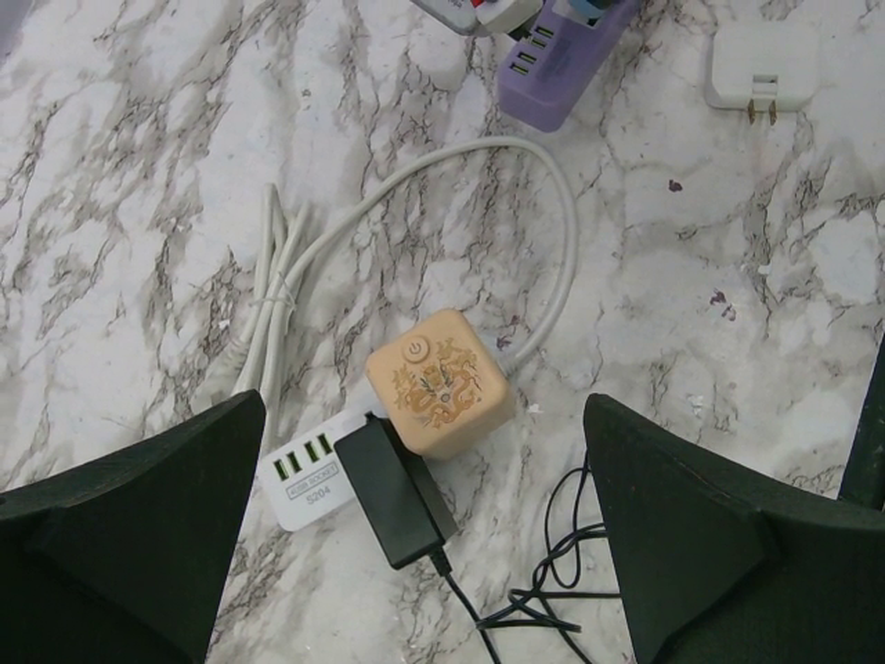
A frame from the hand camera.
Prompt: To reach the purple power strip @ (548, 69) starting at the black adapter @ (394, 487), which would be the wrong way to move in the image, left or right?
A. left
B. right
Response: A. left

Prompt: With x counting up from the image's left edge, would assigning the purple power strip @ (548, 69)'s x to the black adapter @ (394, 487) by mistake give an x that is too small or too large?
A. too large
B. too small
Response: A. too large

